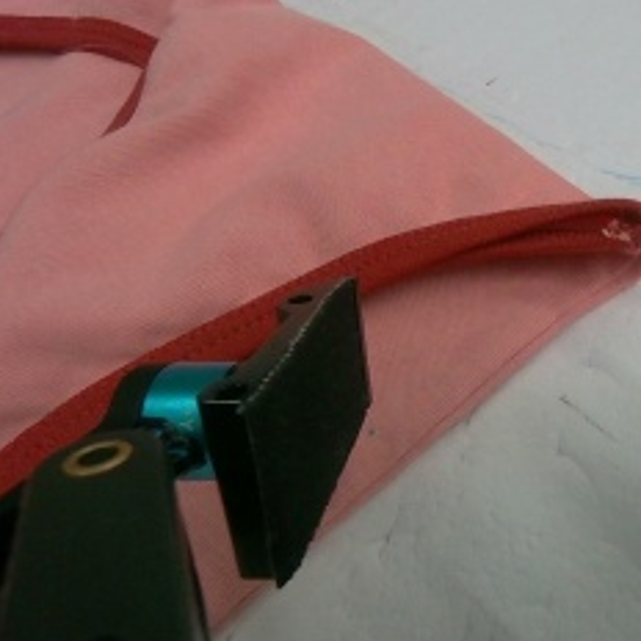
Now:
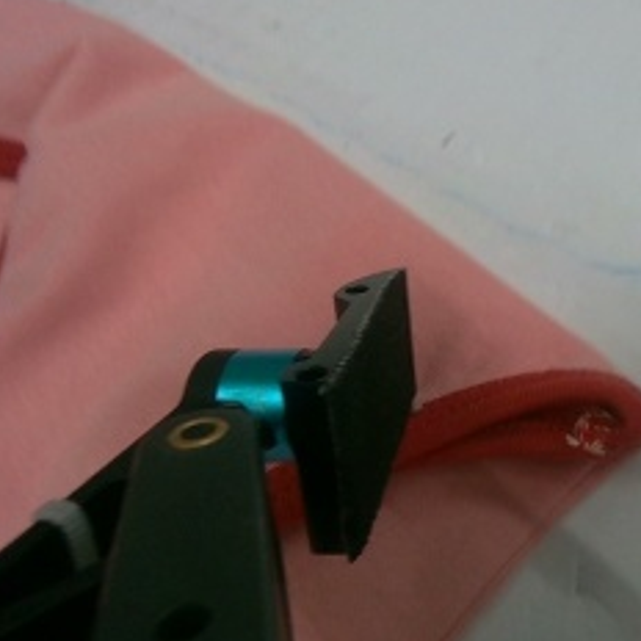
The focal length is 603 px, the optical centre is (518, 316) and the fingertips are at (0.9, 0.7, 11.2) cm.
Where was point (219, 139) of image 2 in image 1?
[317, 44]
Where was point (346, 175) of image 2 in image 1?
[416, 85]
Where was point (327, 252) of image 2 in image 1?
[400, 132]
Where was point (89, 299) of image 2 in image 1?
[214, 129]
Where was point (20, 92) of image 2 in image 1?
out of view
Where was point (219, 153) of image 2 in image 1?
[318, 51]
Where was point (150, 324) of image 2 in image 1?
[256, 157]
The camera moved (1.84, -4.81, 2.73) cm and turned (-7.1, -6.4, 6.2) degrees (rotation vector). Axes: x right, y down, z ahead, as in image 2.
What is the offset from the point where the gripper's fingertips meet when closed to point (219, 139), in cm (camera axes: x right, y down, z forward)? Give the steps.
In image 1: (317, 44)
Lens distortion: small
Corrected for the turn = (317, 44) rotated by (7.1, 6.4, -6.2) degrees = (346, -19)
Shift in y = -19 − 139 = -158 px
Pixels from centre = -19 − 316 = -335 px
Depth = (focal length × move down − pixels from centre × move ahead) ÷ shift = (603 × (-4.81) − (-335) × 2.73) ÷ (-158) = (-2900.43 − (-914.55)) ÷ (-158) = -1985.88 ÷ (-158) = 12.6 cm
Right of the camera = (x − centre x) × depth ÷ focal length = (219 − 518) × 12.6 ÷ 603 = -6.2 cm
Down from the camera = (y − centre y) × depth ÷ focal length = (139 − 316) × 12.6 ÷ 603 = -3.7 cm
From the fingertips = (right, down, depth) − fingertips = (-6.2, -3.7, 12.6) − (0.9, 0.7, 11.2) = (-7.1, -4.4, 1.4) cm
Between the fingers? no
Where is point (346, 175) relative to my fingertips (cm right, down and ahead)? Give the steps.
In image 1: (416, 85)
Lens distortion: small
Corrected for the turn = (416, 85) rotated by (7.1, 6.4, -6.2) degrees = (451, 9)
Shift in y = 9 − 175 = -166 px
Pixels from centre = 9 − 316 = -307 px
Depth = (focal length × move down − pixels from centre × move ahead) ÷ shift = (603 × (-4.81) − (-307) × 2.73) ÷ (-166) = (-2900.43 − (-838.11)) ÷ (-166) = -2062.32 ÷ (-166) = 12.4 cm
Right of the camera = (x − centre x) × depth ÷ focal length = (346 − 518) × 12.4 ÷ 603 = -3.5 cm
Down from the camera = (y − centre y) × depth ÷ focal length = (175 − 316) × 12.4 ÷ 603 = -2.9 cm
From the fingertips = (right, down, depth) − fingertips = (-3.5, -2.9, 12.4) − (0.9, 0.7, 11.2) = (-4.4, -3.6, 1.2) cm
Between the fingers? no
